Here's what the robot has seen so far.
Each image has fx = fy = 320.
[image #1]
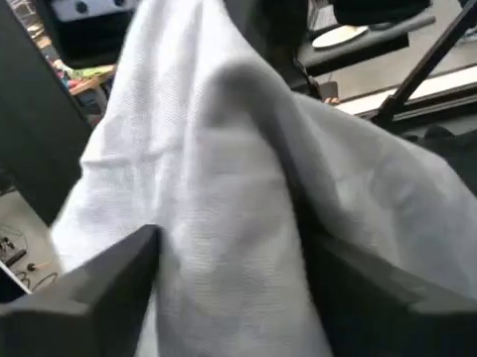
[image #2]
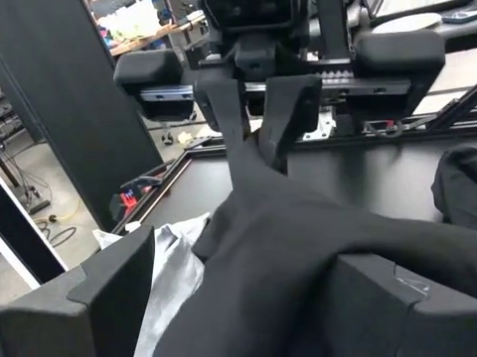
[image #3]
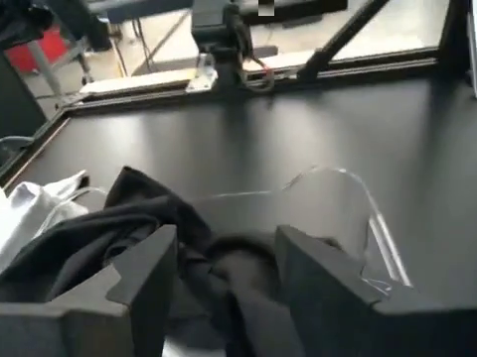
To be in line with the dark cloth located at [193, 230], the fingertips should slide 1.4 centimeters left.
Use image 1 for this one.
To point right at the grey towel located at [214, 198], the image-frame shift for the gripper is up.
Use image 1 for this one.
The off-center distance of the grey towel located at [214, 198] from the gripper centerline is 0.5 centimeters left.
